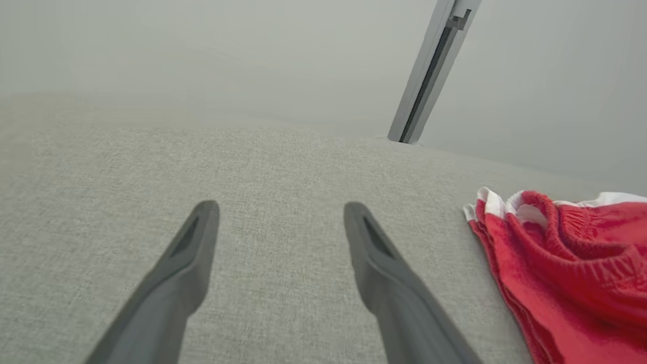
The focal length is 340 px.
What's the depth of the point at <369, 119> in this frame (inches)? Depth: 28.1 inches.
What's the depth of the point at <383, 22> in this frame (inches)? Depth: 24.0 inches.
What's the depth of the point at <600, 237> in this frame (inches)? Depth: 9.1 inches.
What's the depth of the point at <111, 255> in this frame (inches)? Depth: 7.2 inches.
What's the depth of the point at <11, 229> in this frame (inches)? Depth: 7.1 inches.
